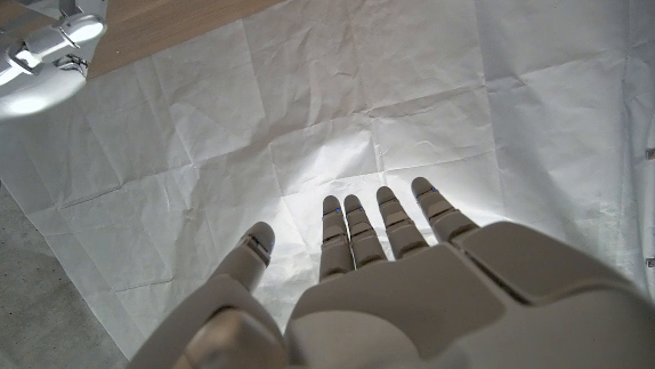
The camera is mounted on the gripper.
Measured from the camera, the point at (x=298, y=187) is 23.1 in away.
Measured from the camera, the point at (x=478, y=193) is 21.1 in away.
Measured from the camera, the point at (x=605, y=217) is 20.8 in away.
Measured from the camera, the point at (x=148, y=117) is 25.6 in away.
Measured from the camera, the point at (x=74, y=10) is 10.7 in away.
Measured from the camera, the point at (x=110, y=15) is 16.3 in away.
